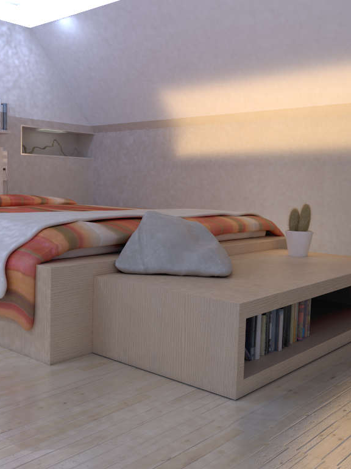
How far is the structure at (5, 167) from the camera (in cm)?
532.0
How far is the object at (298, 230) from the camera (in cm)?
284.0
